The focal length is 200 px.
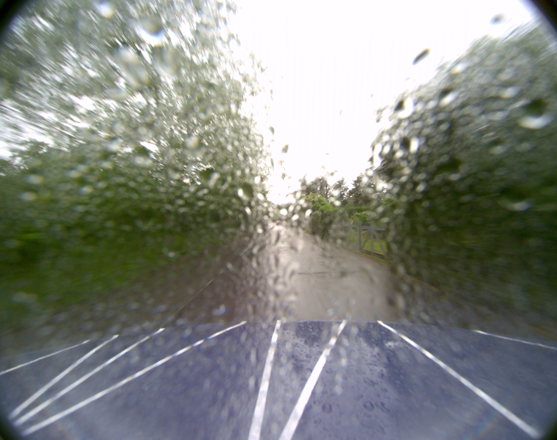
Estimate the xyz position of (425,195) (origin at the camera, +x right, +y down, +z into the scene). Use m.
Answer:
(3.26, -0.60, 4.39)

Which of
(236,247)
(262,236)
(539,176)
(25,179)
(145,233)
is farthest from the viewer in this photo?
(262,236)

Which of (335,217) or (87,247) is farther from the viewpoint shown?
(335,217)

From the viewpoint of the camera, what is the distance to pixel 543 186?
7.61ft

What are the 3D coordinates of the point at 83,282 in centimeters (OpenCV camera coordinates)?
(-376, 115, 374)

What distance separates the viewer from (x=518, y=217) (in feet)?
9.23

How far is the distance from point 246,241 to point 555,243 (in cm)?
1368

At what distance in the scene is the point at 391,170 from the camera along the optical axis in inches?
165

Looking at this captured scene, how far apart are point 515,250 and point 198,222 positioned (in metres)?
10.4

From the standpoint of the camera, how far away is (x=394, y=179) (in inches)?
164

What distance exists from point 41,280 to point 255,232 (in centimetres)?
1989

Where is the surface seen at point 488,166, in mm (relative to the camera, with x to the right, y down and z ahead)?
(2712, -724, 2544)

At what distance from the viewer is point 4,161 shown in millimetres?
2843

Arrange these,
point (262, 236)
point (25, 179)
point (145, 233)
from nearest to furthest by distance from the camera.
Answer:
point (25, 179)
point (145, 233)
point (262, 236)

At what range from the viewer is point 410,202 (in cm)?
472

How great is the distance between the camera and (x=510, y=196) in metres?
2.78

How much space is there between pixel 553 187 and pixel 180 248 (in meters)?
8.80

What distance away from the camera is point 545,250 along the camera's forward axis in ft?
8.96

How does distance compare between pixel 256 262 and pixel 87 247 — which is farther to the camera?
pixel 256 262

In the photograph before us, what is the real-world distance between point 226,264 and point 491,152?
276 inches

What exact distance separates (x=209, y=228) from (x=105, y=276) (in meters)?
7.69

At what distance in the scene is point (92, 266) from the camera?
418cm
